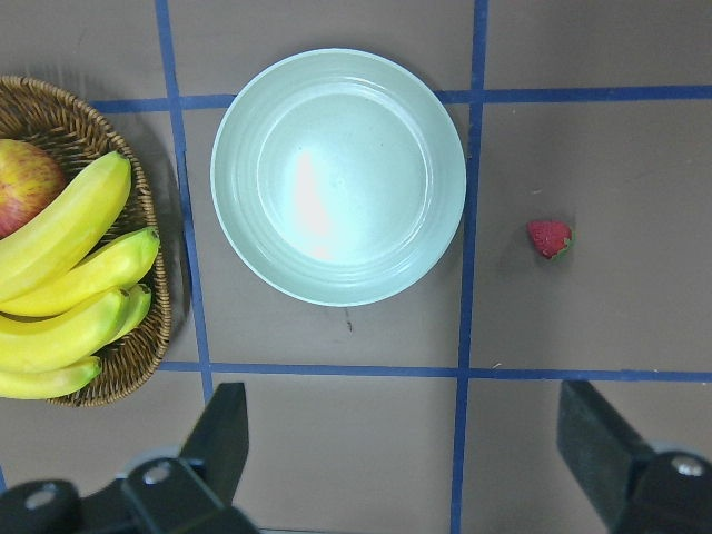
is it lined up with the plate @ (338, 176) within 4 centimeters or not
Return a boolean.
False
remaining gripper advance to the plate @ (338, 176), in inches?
Something like 10.9 inches.
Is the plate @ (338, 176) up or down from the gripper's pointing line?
Shift up.
